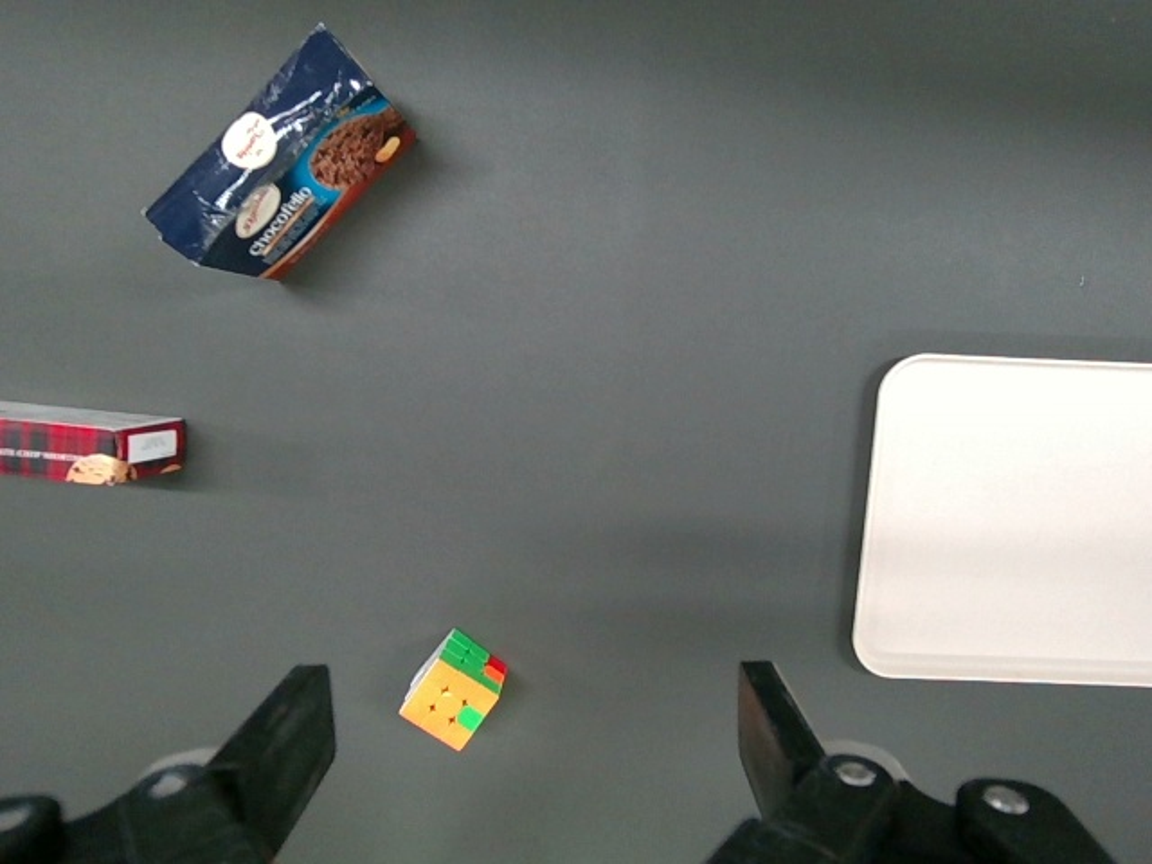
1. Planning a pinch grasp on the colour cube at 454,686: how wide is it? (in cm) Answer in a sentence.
The physical width of the colour cube at 454,686 comes out to 5.9 centimetres.
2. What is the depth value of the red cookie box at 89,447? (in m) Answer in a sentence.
In this image, the depth of the red cookie box at 89,447 is roughly 0.469 metres.
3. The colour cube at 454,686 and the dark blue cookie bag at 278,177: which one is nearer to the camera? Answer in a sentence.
Between the colour cube at 454,686 and the dark blue cookie bag at 278,177, the one more in the foreground is the dark blue cookie bag.
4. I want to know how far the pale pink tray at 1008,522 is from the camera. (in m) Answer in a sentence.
Along the camera's viewing axis, the pale pink tray at 1008,522 is 0.557 metres out.
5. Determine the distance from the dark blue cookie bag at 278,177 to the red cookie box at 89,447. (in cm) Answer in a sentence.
The distance separating the dark blue cookie bag at 278,177 and the red cookie box at 89,447 is roughly 22.6 centimetres.
